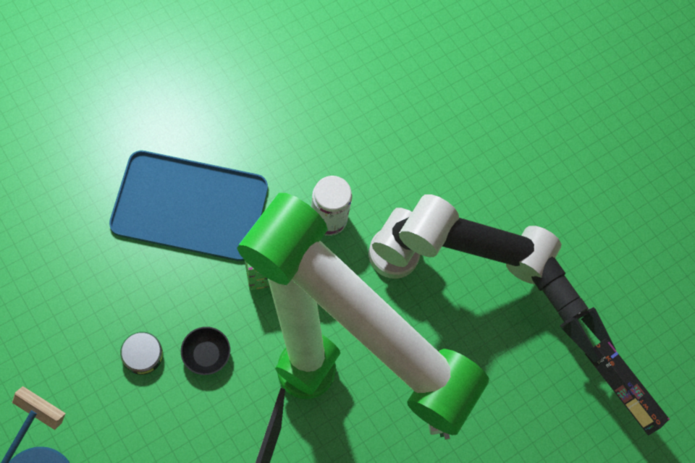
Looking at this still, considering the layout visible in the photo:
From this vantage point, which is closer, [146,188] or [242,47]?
[146,188]

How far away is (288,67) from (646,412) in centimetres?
112.2

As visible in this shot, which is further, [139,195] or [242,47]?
[242,47]

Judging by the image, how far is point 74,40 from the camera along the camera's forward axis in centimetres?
224.8

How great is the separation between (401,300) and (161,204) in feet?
1.888

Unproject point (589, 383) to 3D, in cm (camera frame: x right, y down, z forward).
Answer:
(52.3, 32.9, 204.4)

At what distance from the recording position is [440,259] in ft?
6.958

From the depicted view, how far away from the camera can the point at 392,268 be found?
2.066 m

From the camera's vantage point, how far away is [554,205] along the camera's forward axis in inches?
86.33

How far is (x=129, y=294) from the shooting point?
203.2 centimetres

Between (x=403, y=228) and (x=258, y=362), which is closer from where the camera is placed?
(x=403, y=228)

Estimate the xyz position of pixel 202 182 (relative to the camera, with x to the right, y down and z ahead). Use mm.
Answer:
(-328, -110, 2138)

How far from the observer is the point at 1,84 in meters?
2.190

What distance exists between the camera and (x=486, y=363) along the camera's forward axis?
2042 millimetres

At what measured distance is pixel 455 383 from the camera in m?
1.466

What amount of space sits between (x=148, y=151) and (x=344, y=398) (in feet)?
2.329

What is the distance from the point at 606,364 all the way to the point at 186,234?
36.77 inches
